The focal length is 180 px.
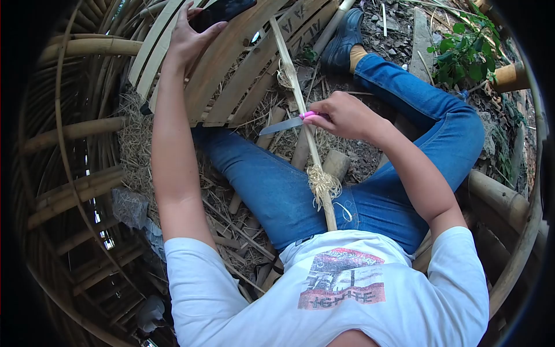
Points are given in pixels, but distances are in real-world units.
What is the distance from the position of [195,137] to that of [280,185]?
0.491 meters

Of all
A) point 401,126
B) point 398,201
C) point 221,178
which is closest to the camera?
point 398,201

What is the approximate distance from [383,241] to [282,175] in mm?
287

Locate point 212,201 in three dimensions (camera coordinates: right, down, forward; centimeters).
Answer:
(-32.5, 10.5, 77.7)

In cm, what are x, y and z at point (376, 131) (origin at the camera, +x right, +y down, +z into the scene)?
(15.4, -7.8, 25.6)

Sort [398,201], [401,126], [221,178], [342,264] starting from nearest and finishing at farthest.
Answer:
[342,264], [398,201], [401,126], [221,178]

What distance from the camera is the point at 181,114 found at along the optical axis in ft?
0.801

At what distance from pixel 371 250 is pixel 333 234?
84mm

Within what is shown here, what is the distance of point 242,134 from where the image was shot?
0.638 meters

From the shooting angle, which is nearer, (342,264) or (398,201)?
(342,264)

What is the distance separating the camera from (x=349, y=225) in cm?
35.4

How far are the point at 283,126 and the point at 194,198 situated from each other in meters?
0.206

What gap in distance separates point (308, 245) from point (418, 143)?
346 millimetres

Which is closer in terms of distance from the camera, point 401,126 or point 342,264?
point 342,264

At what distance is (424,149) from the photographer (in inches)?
11.80

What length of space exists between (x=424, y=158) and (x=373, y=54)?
1.167ft

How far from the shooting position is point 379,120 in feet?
0.842

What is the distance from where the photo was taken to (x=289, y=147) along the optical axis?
597 millimetres

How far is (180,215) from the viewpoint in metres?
0.227

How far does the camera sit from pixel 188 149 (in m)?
0.259

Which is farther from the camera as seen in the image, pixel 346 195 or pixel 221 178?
pixel 221 178

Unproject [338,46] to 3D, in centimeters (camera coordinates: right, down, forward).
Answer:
(16.4, -39.1, 39.6)

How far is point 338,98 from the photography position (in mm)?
269
